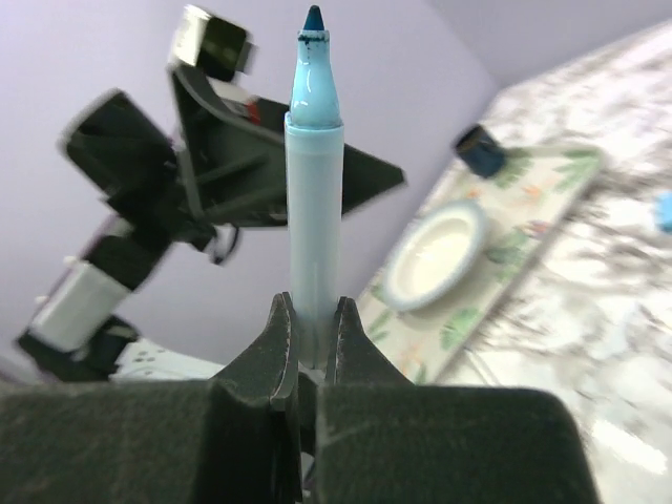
what depth is the white plate at (436, 257) at
[A] 668 millimeters [B] 433 millimeters
=> [A] 668 millimeters
Compare the depth of the thick pale blue marker at (313, 189) and the spot at pixel (480, 269); which is closer to the camera?
[A] the spot at pixel (480, 269) [B] the thick pale blue marker at (313, 189)
=> [B] the thick pale blue marker at (313, 189)
How much larger is the depth of the spot at pixel (525, 110) than that of the spot at pixel (570, 285)?
[A] 152 millimeters [B] 331 millimeters
=> [B] 331 millimeters
How far is the spot at pixel (112, 69) from where the picture was taken?
[A] 688 millimeters [B] 328 millimeters
=> [A] 688 millimeters
Out of the spot at pixel (380, 46) and the spot at pixel (191, 217), which is closer in?
[A] the spot at pixel (380, 46) [B] the spot at pixel (191, 217)
=> [B] the spot at pixel (191, 217)
Let me know the depth of the spot at pixel (197, 335).
[A] 388 millimeters [B] 785 millimeters
=> [B] 785 millimeters
